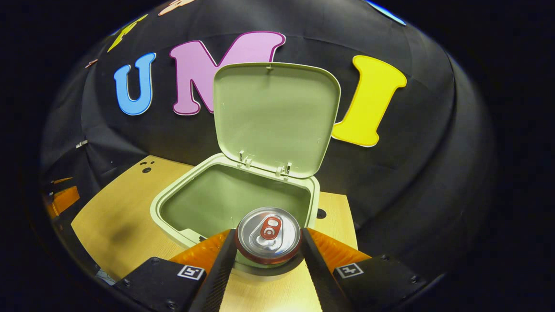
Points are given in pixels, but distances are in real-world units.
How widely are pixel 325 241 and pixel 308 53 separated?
0.391 metres

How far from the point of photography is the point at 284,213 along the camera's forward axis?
132 millimetres

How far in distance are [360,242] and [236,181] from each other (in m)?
0.706

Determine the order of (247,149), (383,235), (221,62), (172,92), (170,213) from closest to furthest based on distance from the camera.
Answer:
(170,213) → (247,149) → (221,62) → (172,92) → (383,235)

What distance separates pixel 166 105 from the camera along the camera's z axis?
0.406m

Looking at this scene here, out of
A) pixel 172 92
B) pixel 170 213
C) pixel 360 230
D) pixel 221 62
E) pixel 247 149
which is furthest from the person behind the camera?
pixel 360 230

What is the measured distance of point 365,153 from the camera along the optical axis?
0.425 metres

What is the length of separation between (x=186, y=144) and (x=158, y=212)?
0.476 m

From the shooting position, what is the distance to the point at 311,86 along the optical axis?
0.176 meters

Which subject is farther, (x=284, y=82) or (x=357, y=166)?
(x=357, y=166)

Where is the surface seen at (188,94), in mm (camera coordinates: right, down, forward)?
(-264, -221, 374)

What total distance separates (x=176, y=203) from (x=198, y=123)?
0.349 m

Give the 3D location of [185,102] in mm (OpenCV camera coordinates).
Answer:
(-284, -198, 394)

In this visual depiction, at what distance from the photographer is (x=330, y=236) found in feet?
1.402

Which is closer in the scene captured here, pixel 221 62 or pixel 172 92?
pixel 221 62

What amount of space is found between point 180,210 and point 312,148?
23.9 cm

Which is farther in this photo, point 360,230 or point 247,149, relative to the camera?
point 360,230

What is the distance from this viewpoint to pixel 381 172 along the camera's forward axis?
0.456 metres

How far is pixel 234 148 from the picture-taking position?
283 millimetres

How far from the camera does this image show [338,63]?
27.4cm

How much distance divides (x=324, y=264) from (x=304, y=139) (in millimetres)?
186

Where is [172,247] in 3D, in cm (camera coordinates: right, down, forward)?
(-30.9, 30.4, 29.6)

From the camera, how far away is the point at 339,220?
1.627 feet
